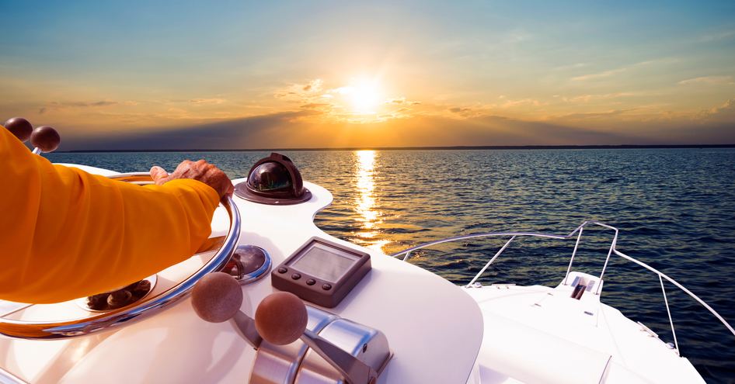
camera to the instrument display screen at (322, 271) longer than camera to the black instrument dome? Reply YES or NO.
NO
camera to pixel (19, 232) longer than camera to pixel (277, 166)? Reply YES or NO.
NO
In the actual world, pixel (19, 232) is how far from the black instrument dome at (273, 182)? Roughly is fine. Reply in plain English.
distance from pixel (19, 232) to the black instrument dome at (273, 182) is roughly 643 mm
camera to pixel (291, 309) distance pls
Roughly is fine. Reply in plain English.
The distance between the lens and pixel (291, 309) is 321 mm.
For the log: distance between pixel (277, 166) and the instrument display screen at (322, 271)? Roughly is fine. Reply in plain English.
The segment joining pixel (277, 166) and the instrument display screen at (322, 271) has a length of 496 mm.
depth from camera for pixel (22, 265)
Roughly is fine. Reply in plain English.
In camera coordinates, pixel (22, 265) has a depth of 361 mm.
